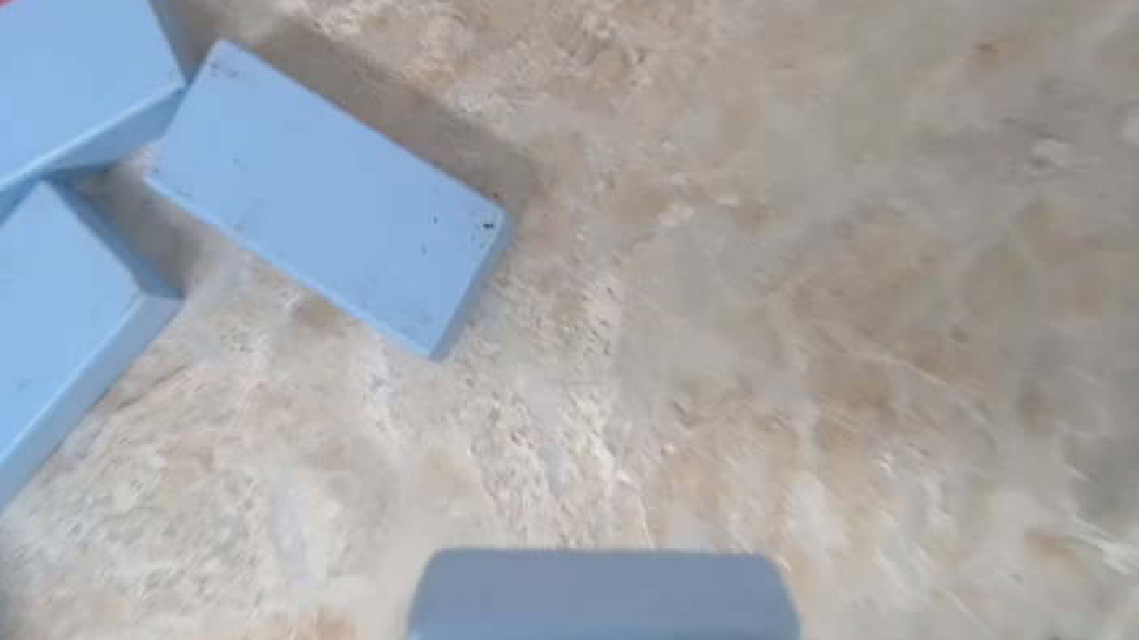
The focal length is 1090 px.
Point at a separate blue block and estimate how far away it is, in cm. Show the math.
Location: (273, 164)
Edges: (180, 110), (475, 291)
Apparent span = sqrt((475 - 180)^2 + (291 - 110)^2) = 346 px
Real span ≈ 6.3 cm
Distance = focal length * real span / apparent span = 1090 * 6.3 / 346 = 19.8 cm
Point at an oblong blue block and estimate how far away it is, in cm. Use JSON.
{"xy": [57, 307], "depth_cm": 19.9}
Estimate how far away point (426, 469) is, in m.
0.21
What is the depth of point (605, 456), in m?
0.21
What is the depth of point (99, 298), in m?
0.20
